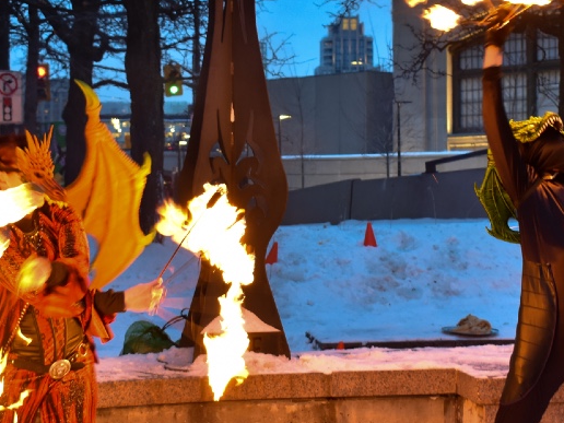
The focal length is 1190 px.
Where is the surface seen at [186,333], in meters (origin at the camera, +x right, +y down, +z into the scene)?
(-0.54, 0.69, 6.72)

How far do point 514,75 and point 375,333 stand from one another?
26975 mm

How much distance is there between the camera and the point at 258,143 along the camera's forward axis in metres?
6.75

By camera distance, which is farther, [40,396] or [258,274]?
[258,274]

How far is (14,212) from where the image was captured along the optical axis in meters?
4.69

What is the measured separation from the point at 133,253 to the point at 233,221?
0.80 m

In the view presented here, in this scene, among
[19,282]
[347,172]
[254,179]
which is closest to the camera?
[19,282]

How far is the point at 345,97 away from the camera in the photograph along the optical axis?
1880 inches

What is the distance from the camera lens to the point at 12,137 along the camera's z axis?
16.2 ft

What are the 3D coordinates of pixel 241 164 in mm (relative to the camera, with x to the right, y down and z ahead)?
(-232, -265, 6751)

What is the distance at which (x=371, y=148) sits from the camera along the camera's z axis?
46427 millimetres

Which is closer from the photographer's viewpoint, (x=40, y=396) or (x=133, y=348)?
(x=40, y=396)

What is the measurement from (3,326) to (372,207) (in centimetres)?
2292

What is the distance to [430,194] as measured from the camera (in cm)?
2498

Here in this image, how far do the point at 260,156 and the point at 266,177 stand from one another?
121mm

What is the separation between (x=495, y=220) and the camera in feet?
19.0

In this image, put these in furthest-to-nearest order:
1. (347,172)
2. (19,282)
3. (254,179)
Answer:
(347,172)
(254,179)
(19,282)

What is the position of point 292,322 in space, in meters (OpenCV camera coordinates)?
(0.12, 1.27, 13.53)

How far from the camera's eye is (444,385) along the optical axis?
6.41 metres

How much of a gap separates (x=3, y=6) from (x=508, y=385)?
16.7 metres

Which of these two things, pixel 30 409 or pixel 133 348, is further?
pixel 133 348

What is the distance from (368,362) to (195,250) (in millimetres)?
1623

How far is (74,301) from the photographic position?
473 cm
